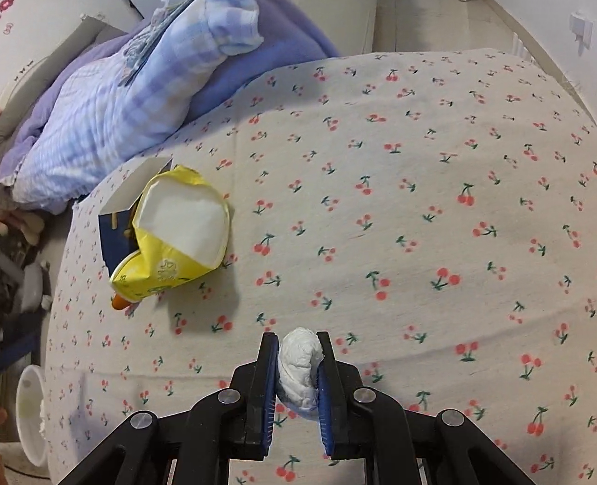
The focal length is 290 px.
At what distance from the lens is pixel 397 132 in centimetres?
22.3

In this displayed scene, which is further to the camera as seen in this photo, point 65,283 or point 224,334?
point 65,283

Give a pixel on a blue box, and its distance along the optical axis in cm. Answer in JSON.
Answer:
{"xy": [117, 232], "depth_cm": 18.0}

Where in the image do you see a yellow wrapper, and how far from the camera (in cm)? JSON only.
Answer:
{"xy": [175, 239], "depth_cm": 17.5}

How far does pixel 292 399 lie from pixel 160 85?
13.08 inches

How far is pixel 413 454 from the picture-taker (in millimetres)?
47

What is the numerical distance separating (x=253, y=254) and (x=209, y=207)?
5.2 centimetres

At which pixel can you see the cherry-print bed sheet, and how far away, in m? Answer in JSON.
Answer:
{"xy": [435, 220], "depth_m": 0.178}

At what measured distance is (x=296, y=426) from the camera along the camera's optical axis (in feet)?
0.479

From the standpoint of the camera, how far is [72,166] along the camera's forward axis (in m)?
0.529

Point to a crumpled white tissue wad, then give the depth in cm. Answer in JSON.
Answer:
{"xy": [300, 370], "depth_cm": 9.4}

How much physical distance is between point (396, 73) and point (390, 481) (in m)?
0.318

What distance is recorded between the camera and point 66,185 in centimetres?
60.4

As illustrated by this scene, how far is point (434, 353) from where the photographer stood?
5.57 inches

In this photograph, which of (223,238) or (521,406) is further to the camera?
(223,238)

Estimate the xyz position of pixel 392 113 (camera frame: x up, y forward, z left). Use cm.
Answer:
(11.9, 23.5, -8.5)

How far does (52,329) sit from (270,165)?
0.402 m

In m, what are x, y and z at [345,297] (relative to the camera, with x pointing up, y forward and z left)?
(-0.034, 0.176, -0.029)

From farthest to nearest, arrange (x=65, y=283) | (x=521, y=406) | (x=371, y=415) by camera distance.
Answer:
(x=65, y=283) → (x=521, y=406) → (x=371, y=415)

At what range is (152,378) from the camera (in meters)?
0.193

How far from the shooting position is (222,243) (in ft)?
0.713
